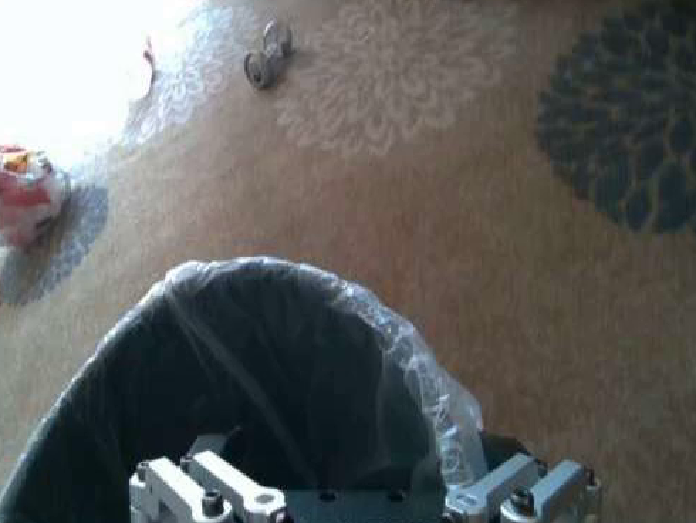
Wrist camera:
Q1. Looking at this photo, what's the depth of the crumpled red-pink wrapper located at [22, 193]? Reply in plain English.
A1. I'd estimate 854mm.

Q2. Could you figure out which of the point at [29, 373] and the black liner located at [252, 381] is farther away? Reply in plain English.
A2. The point at [29, 373] is deeper.

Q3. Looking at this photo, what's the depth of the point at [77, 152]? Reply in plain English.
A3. It's 1065mm away.

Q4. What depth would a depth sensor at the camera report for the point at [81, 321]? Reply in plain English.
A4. I'd say 706mm.

